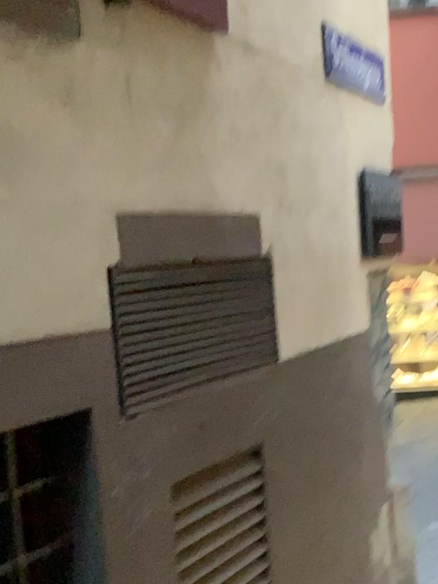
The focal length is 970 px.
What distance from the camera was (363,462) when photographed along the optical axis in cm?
396

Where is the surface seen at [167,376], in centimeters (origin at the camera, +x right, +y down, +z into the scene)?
(-14, 23, 265)

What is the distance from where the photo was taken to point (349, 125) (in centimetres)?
406

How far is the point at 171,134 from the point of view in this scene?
8.88 ft

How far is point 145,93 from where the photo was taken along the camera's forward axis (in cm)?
260

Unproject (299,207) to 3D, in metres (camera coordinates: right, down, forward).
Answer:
(0.29, -0.30, 3.51)

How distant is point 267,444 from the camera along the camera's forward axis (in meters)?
3.13

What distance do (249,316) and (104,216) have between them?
79 centimetres

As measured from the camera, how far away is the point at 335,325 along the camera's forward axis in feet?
12.4

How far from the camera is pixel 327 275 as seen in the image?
373cm

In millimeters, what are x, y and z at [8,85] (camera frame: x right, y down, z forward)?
(-454, -448, 2172)

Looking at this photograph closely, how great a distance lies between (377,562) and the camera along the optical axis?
4.11 metres

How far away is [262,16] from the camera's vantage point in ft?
10.7
